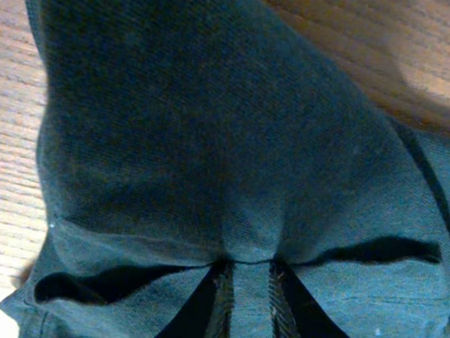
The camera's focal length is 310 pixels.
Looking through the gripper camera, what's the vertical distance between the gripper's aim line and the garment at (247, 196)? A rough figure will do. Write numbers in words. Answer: three centimetres up
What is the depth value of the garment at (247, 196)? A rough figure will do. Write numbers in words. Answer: nine centimetres
